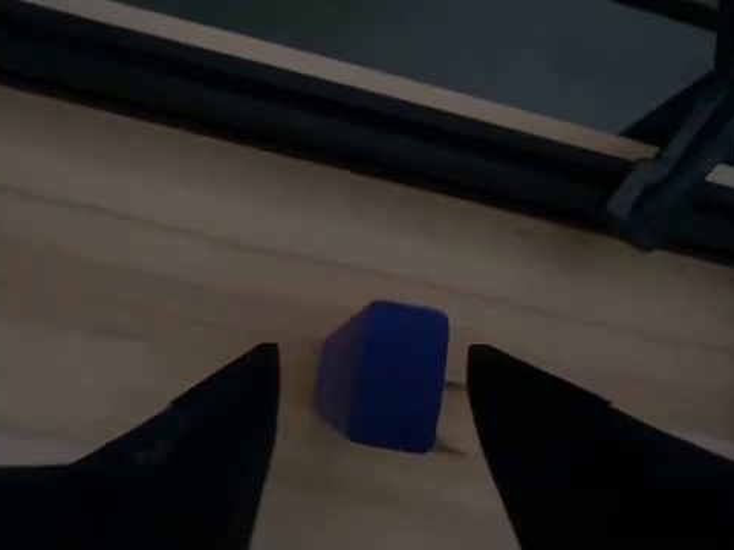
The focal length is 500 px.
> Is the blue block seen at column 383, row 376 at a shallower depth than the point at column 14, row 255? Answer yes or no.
yes
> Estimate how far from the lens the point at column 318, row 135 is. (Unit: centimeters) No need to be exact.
It's 15 cm away.
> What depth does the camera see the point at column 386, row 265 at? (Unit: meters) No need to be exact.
It's roughly 0.16 m from the lens.
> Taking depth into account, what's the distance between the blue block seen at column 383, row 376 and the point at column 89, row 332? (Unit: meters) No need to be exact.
Around 0.10 m.
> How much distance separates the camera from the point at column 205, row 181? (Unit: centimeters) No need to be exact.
Roughly 16 cm from the viewpoint.
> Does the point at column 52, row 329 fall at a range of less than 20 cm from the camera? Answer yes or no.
yes
